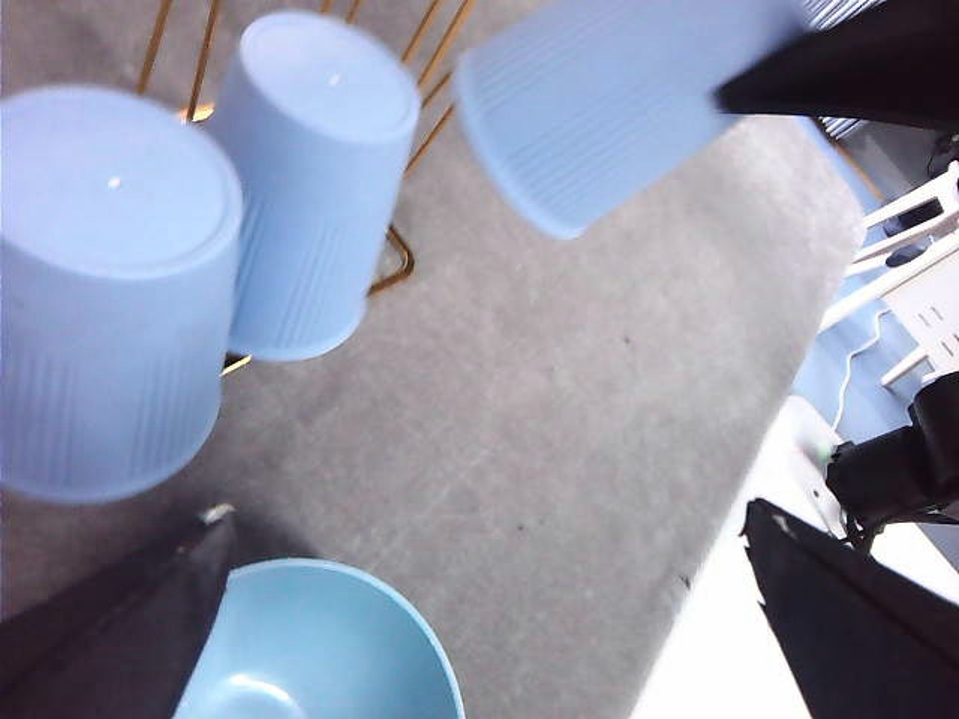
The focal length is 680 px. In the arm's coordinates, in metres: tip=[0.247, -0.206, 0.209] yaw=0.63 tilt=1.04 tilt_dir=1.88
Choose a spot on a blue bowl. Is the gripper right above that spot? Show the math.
Blue bowl: at (310, 640)
Spot straight below the gripper: (263, 683)
Gap right in the picture ≈ 0.011 m
Gap up in the picture ≈ 0.013 m
Picture right, in the arm's axes = (cos(yaw), sin(yaw)) = (cos(0.63), sin(0.63)) = (0.808, 0.589)
Picture up, in the arm's axes = (-sin(yaw), cos(yaw)) = (-0.589, 0.808)
Move = gap right × picture right + gap up × picture up = 0.011 × (0.808, 0.589) + 0.013 × (-0.589, 0.808) = (0.001, 0.017) m
New position = tip + move = (0.247, -0.206) + (0.001, 0.017) = (0.248, -0.189) m
Length of the move = √(0.001² + 0.017²) = 0.017 m
Lined up (within 0.02 m)? 0.017 < 0.02, so yes
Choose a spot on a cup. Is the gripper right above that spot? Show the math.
Cup: at (122, 198)
Spot straight below the gripper: (263, 683)
Gap right in the picture ≈ -0.080 m
Gap up in the picture ≈ 0.073 m
Picture right, in the arm's axes = (cos(yaw), sin(yaw)) = (cos(0.63), sin(0.63)) = (0.808, 0.589)
Picture up, in the arm's axes = (-sin(yaw), cos(yaw)) = (-0.589, 0.808)
Move = gap right × picture right + gap up × picture up = -0.080 × (0.808, 0.589) + 0.073 × (-0.589, 0.808) = (-0.108, 0.012) m
New position = tip + move = (0.247, -0.206) + (-0.108, 0.012) = (0.139, -0.194) m
Length of the move = √((-0.108)² + 0.012²) = 0.109 m
Lined up (within 0.02 m)? 0.109 ≥ 0.02, so no
